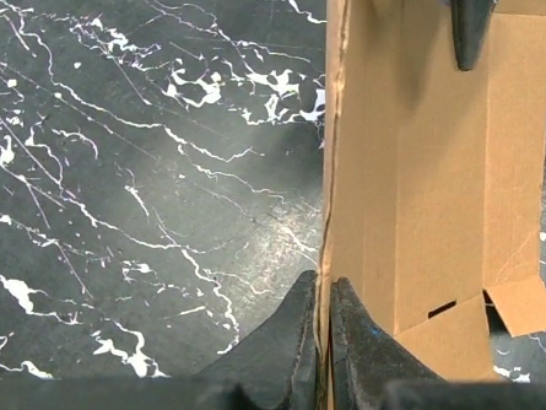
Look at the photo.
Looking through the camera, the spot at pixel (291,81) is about 40 centimetres away.
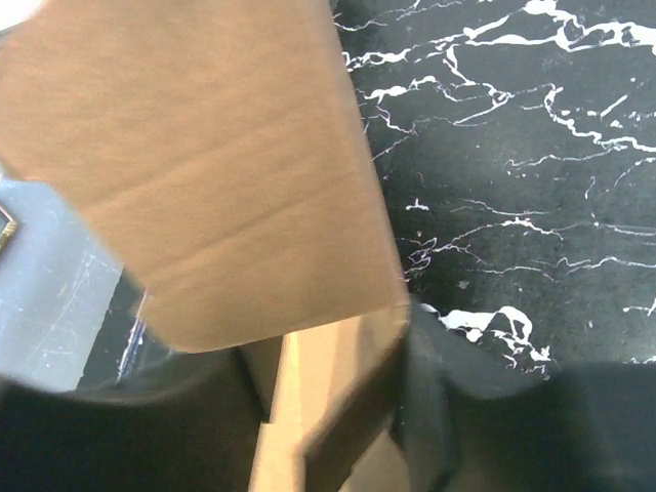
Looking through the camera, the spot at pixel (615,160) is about 23 centimetres away.
